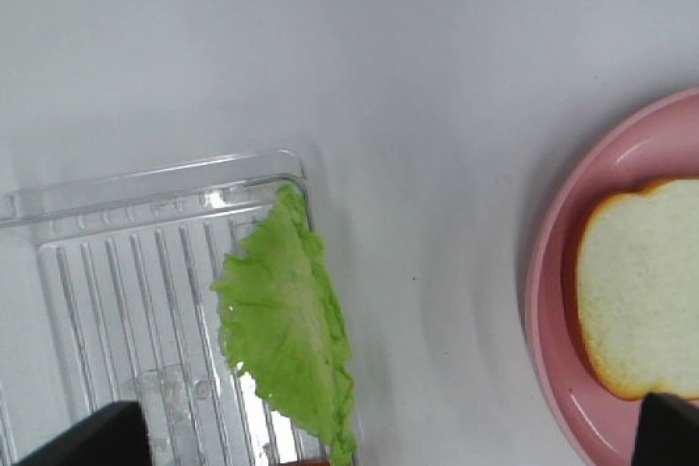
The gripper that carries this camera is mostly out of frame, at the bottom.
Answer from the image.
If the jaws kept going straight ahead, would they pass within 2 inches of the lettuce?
Nope
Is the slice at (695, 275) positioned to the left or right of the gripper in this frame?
Right
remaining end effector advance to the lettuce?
6.2 inches
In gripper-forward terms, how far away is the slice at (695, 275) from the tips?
6.6 inches
